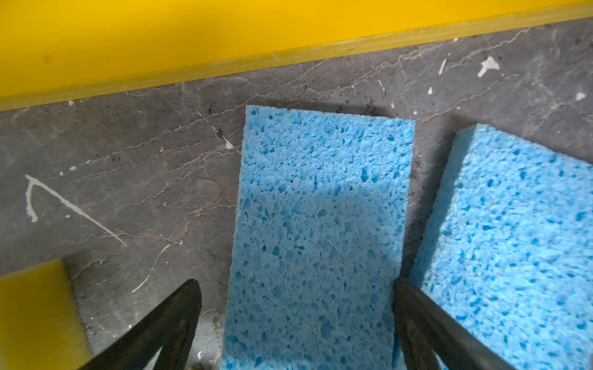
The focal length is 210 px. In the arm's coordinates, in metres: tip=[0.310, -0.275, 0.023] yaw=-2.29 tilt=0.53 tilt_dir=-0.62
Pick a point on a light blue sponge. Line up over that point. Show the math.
Light blue sponge: pixel (320, 224)
Spot straight below the gripper: (294, 294)
Gap right in the image ≈ 0.012 m
Gap up in the image ≈ 0.030 m
Image right, in the arm's axes = (cos(yaw), sin(yaw)) = (cos(-2.29), sin(-2.29)) = (-0.659, -0.752)
Image up, in the arm's axes = (-sin(yaw), cos(yaw)) = (0.752, -0.659)
Move = gap right × image right + gap up × image up = 0.012 × (-0.659, -0.752) + 0.030 × (0.752, -0.659) = (0.015, -0.029) m
New position = tip + move = (0.310, -0.275) + (0.015, -0.029) = (0.325, -0.304) m
Distance to move = √(0.015² + (-0.029)²) = 0.033 m
Lined up already (within 0.02 m)? 0.033 ≥ 0.02, so no
